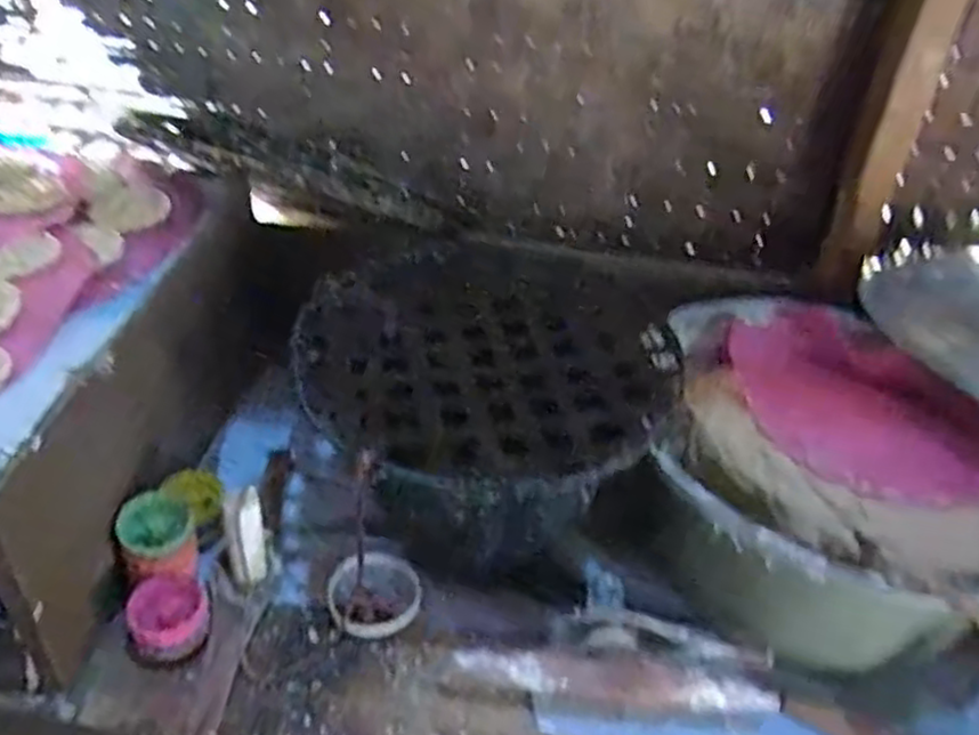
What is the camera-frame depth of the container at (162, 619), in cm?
71.0
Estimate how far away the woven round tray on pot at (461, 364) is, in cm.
77.2
